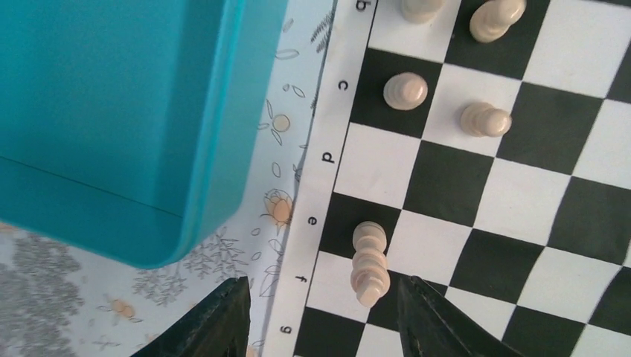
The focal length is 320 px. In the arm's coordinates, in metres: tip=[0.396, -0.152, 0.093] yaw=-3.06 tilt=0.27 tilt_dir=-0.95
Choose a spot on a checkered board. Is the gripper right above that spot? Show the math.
Checkered board: at (500, 211)
Going straight down, the gripper lands at: (344, 210)
Error right in the picture ≈ 0.079 m
Error up in the picture ≈ 0.002 m
Picture right, in the arm's axes = (cos(yaw), sin(yaw)) = (cos(-3.06), sin(-3.06)) = (-0.997, -0.082)
Picture up, in the arm's axes = (-sin(yaw), cos(yaw)) = (0.082, -0.997)
Move = error right × picture right + error up × picture up = 0.079 × (-0.997, -0.082) + 0.002 × (0.082, -0.997) = (-0.079, -0.008) m
Target = tip + move = (0.396, -0.152) + (-0.079, -0.008) = (0.317, -0.160) m
Distance to move = √((-0.079)² + (-0.008)²) = 0.079 m
Lined up (within 0.02 m)? 0.079 ≥ 0.02, so no
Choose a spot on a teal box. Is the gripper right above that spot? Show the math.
Teal box: at (135, 76)
Going straight down, the gripper lands at: (344, 210)
Error right in the picture ≈ -0.115 m
Error up in the picture ≈ 0.074 m
Picture right, in the arm's axes = (cos(yaw), sin(yaw)) = (cos(-3.06), sin(-3.06)) = (-0.997, -0.082)
Picture up, in the arm's axes = (-sin(yaw), cos(yaw)) = (0.082, -0.997)
Move = error right × picture right + error up × picture up = -0.115 × (-0.997, -0.082) + 0.074 × (0.082, -0.997) = (0.121, -0.064) m
Target = tip + move = (0.396, -0.152) + (0.121, -0.064) = (0.517, -0.216) m
Distance to move = √(0.121² + (-0.064)²) = 0.137 m
Lined up (within 0.02 m)? 0.137 ≥ 0.02, so no
